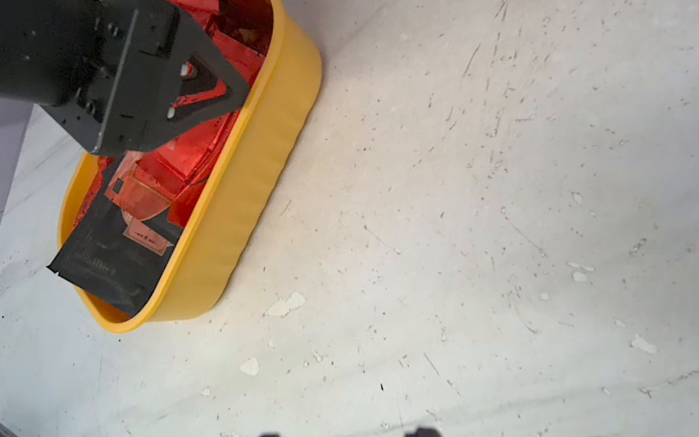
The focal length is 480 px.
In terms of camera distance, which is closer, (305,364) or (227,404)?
(305,364)

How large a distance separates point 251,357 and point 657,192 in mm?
257

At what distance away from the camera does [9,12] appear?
17.1cm

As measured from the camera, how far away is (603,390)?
0.219 meters

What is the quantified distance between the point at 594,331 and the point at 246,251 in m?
0.231

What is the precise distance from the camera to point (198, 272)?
31.9 centimetres

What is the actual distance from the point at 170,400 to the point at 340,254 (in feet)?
0.588

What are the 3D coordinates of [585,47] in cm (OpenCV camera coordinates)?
(12.4, -8.4, 24.7)

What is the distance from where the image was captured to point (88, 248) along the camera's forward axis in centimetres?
34.4

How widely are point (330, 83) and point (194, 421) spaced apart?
248 millimetres

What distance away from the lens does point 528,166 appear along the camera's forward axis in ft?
0.831

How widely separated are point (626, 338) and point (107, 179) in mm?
353

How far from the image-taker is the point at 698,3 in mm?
222

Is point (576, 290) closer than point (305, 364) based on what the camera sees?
Yes

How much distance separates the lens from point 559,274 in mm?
237

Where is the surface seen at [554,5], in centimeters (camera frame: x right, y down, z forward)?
(11.4, -11.1, 26.1)

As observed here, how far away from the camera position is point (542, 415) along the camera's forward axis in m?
0.230

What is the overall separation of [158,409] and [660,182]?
1.188 ft

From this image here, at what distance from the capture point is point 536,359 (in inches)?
9.29

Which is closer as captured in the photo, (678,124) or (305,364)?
(678,124)

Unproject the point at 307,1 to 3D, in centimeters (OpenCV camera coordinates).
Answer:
(-3.4, -16.3, 37.1)

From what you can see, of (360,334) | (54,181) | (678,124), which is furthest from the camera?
(54,181)

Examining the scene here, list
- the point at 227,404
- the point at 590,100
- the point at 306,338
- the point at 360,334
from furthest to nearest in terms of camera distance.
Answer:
1. the point at 227,404
2. the point at 306,338
3. the point at 360,334
4. the point at 590,100
